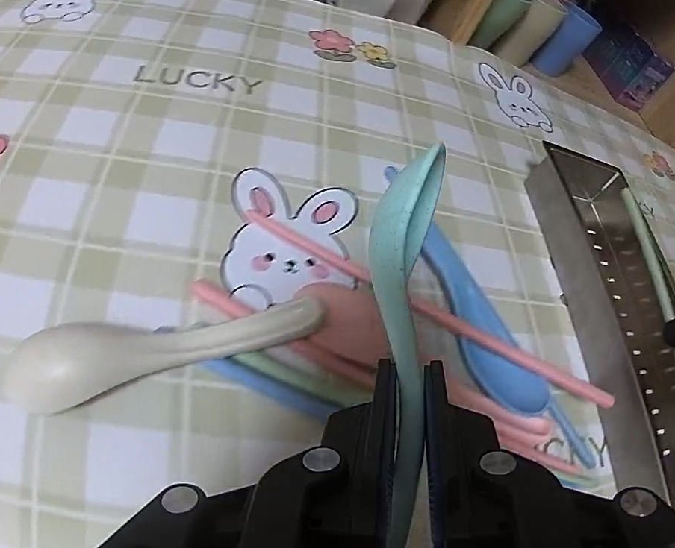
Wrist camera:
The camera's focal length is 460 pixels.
The distance between the lens and the point at (568, 68) is 61.4 centimeters.
The z-distance from the camera to the point at (394, 255) is 12.4 centimeters.
The estimated depth of the point at (264, 206) from the camera is 25.4 centimeters.
From the lens, the point at (326, 117) is about 31.2 centimeters away.
The z-distance from the camera to the point at (243, 121) is 28.5 centimeters.
The distance from the camera to the point at (343, 376) is 21.2 centimeters.
The camera is separated from the point at (521, 356) by 22.3 centimeters.
